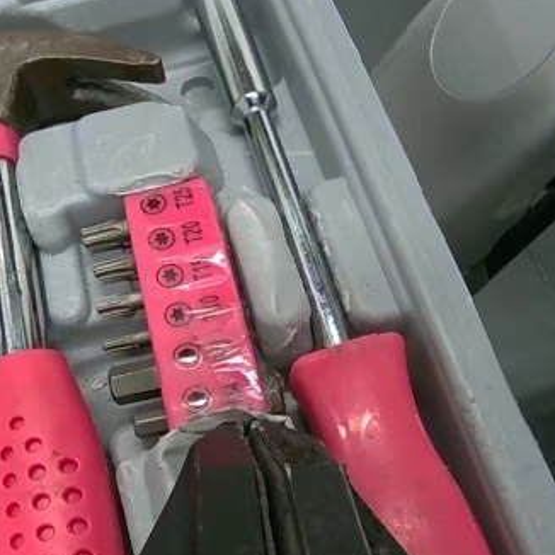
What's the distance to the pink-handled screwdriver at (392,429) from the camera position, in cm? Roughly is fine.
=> The range from the camera to the pink-handled screwdriver at (392,429) is 10 cm.
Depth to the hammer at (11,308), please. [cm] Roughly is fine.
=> The range from the camera to the hammer at (11,308) is 12 cm.
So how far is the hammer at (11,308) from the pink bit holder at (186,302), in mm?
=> Going straight from the hammer at (11,308) to the pink bit holder at (186,302) covers 34 mm.
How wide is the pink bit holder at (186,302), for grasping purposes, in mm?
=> Width-wise, the pink bit holder at (186,302) comes in at 16 mm.
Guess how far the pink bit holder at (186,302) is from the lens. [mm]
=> From where the picture was taken, the pink bit holder at (186,302) is about 111 mm away.
